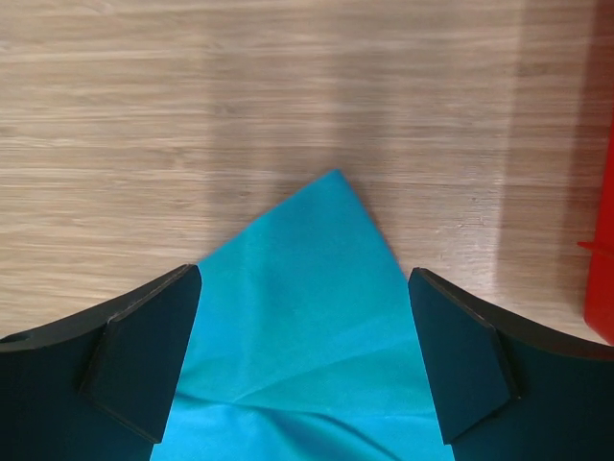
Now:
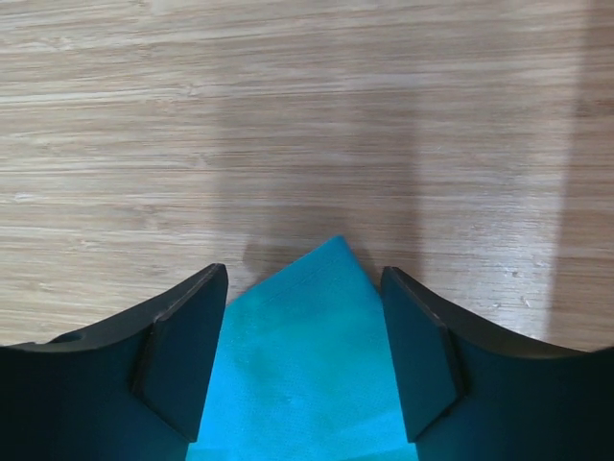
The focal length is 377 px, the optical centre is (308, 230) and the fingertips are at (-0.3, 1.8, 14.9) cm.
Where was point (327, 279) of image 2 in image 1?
[327, 206]
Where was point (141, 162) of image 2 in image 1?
[172, 111]
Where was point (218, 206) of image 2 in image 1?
[236, 148]
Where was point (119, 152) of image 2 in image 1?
[152, 102]
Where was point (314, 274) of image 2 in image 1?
[315, 202]
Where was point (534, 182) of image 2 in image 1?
[489, 126]
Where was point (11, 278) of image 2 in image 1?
[46, 215]
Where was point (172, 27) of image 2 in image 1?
out of view
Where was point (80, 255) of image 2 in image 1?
[111, 193]
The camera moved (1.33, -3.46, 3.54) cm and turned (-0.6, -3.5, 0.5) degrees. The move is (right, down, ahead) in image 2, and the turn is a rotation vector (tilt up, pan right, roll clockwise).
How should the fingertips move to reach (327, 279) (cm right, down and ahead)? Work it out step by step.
In image 1: (327, 206)
Lens distortion: small
Without the rotation = (327, 206) rotated by (0.6, 3.5, -0.5) degrees = (350, 202)
Parallax in y = 202 - 279 = -77 px
Pixels from centre = 202 - 230 = -28 px
Depth = (focal length * move down - pixels from centre * move ahead) / parallax = (377 * (-3.46) - (-28) * 3.54) / (-77) = (-1304.42 - (-99.12)) / (-77) = -1205.3 / (-77) = 15.7 cm
Right of the camera = (x - centre x) * depth / focal length = (327 - 308) * 15.7 / 377 = 0.8 cm
Down from the camera = (y - centre y) * depth / focal length = (279 - 230) * 15.7 / 377 = 2.0 cm
Offset = (right, down, depth) - fingertips = (0.8, 2.0, 15.7) - (-0.3, 1.8, 14.9) = (1.1, 0.2, 0.8) cm
Between the fingers? yes
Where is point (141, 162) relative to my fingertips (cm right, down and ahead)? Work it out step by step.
In image 1: (172, 111)
Lens distortion: small
Without the rotation = (172, 111) rotated by (0.6, 3.5, -0.5) degrees = (196, 110)
Parallax in x = 196 - 141 = 55 px
Pixels from centre = 196 - 308 = -112 px
Depth = (focal length * move right - pixels from centre * move ahead) / parallax = (377 * 1.33 - (-112) * 3.54) / 55 = (501.41 - (-396.48)) / 55 = 897.89 / 55 = 16.3 cm
Right of the camera = (x - centre x) * depth / focal length = (141 - 308) * 16.3 / 377 = -7.2 cm
Down from the camera = (y - centre y) * depth / focal length = (162 - 230) * 16.3 / 377 = -2.9 cm
Offset = (right, down, depth) - fingertips = (-7.2, -2.9, 16.3) - (-0.3, 1.8, 14.9) = (-6.9, -4.7, 1.4) cm
Between the fingers? no
